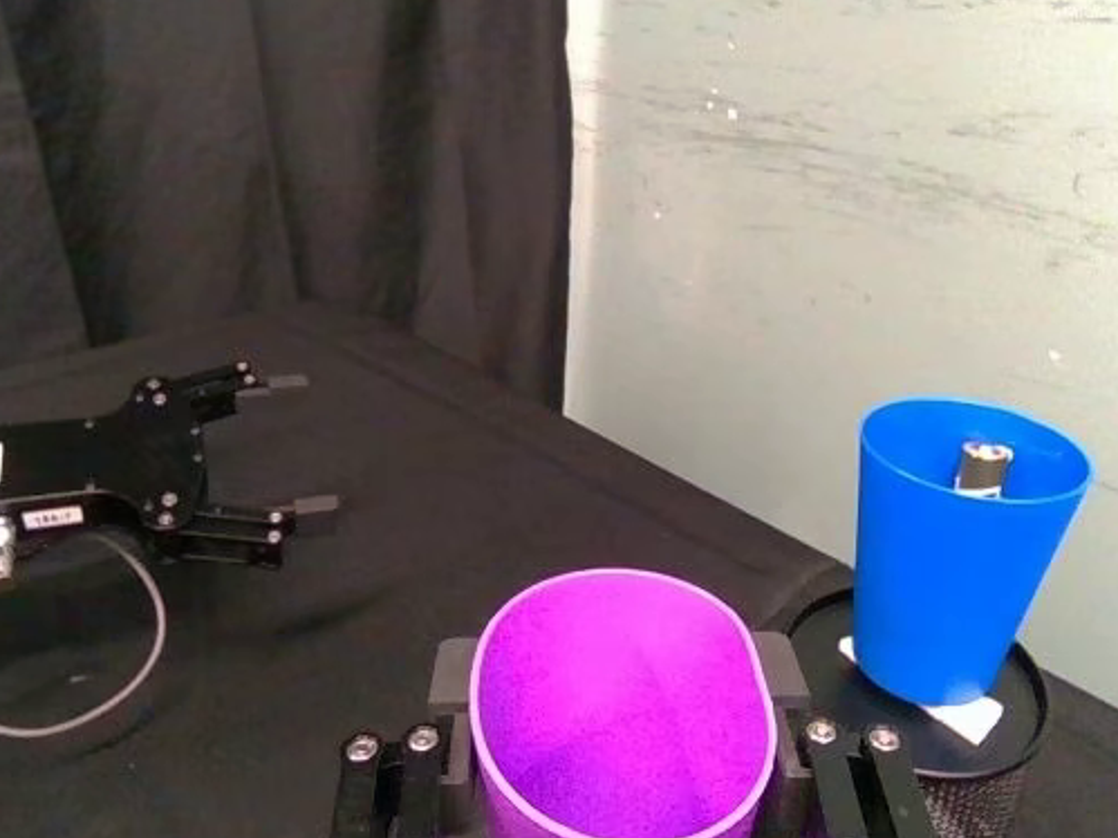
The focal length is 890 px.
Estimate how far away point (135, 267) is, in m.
0.787
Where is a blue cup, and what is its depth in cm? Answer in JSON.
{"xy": [969, 543], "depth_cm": 23.8}
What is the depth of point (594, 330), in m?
1.044
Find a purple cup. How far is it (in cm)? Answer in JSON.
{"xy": [619, 722], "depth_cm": 16.8}
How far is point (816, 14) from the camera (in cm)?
72.4
